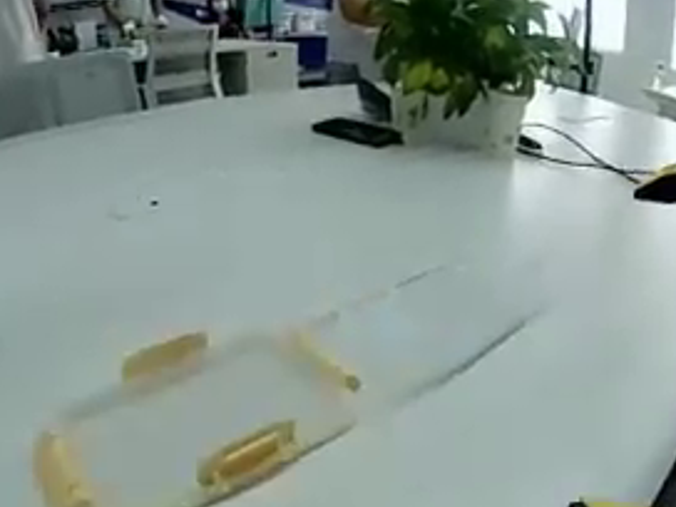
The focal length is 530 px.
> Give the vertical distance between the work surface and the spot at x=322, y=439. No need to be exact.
0 cm.
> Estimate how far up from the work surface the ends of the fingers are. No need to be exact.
13 cm.
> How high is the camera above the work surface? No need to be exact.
23 cm.
